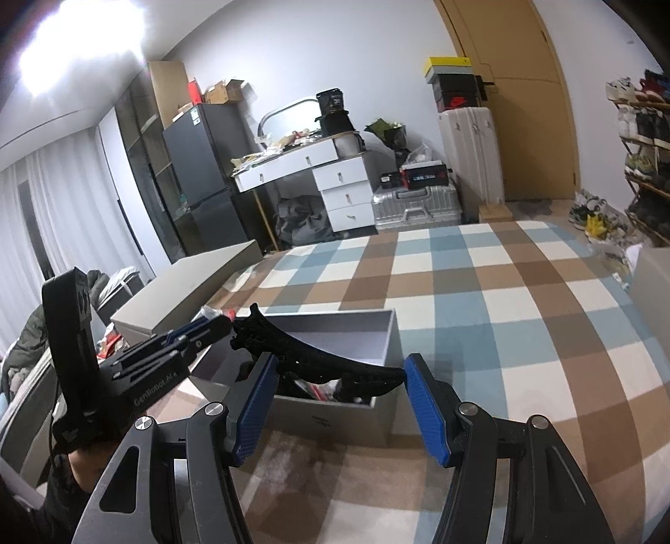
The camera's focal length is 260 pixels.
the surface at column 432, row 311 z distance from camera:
29.4cm.
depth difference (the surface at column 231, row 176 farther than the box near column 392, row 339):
153.9cm.
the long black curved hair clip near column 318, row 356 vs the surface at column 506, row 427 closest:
The surface at column 506, row 427.
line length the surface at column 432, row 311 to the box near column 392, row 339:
12.2cm.
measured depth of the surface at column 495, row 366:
20.0cm.
